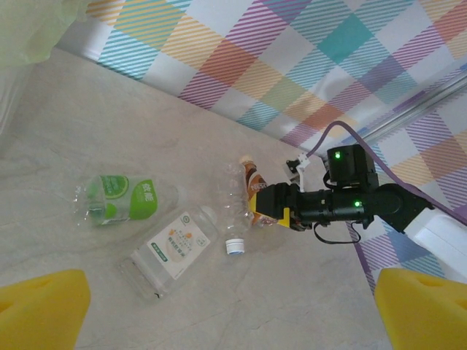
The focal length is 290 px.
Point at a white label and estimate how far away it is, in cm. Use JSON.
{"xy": [182, 240], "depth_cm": 39.9}
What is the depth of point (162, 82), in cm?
59.7
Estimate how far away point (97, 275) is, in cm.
35.4
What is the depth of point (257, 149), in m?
0.738
